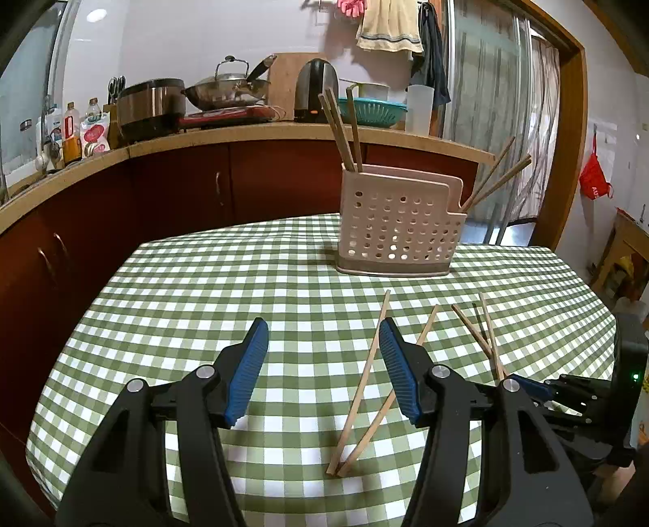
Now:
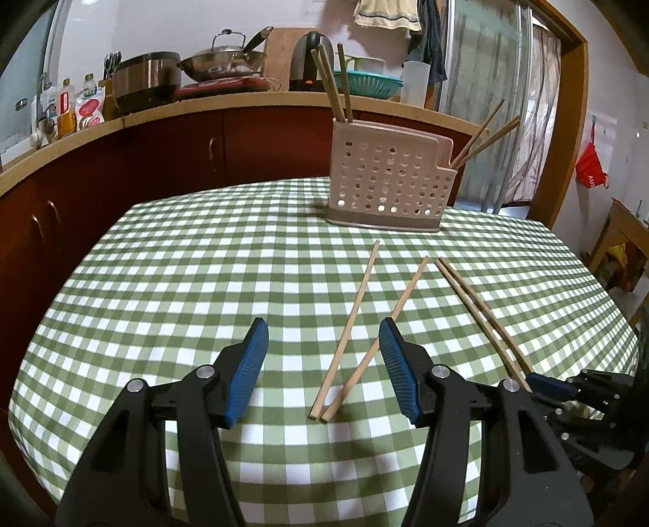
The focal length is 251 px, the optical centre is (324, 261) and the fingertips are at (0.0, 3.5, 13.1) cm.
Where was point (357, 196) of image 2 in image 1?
[368, 245]
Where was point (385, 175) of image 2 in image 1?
[395, 224]
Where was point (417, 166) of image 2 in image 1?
[428, 213]
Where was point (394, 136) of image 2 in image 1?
[404, 184]
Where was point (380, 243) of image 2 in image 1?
[391, 292]
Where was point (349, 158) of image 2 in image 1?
[359, 208]
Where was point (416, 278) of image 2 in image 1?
[427, 330]
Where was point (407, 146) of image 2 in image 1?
[417, 193]
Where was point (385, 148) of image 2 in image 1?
[396, 197]
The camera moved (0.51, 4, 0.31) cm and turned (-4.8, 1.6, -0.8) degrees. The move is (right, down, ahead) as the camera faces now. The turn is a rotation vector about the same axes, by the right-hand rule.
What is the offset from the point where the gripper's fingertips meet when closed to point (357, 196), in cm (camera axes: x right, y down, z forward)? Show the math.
In image 1: (368, 245)
Lens distortion: too large to triangulate
Depth ~ 33.3 cm
Right of the camera ~ 4.6 cm
Down from the camera ~ -9.0 cm
Offset = (right, down, depth) - fingertips = (4.6, -9.0, 33.3) - (0.0, 3.5, 13.1) = (4.6, -12.5, 20.2) cm
Would closing now pinch that exact spot? no
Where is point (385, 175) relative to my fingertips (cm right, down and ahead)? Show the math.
In image 1: (395, 224)
Lens distortion: too large to triangulate
Depth ~ 30.9 cm
Right of the camera ~ 8.0 cm
Down from the camera ~ -11.4 cm
Offset = (right, down, depth) - fingertips = (8.0, -11.4, 30.9) - (0.0, 3.5, 13.1) = (8.0, -14.9, 17.8) cm
Would closing now pinch that exact spot? no
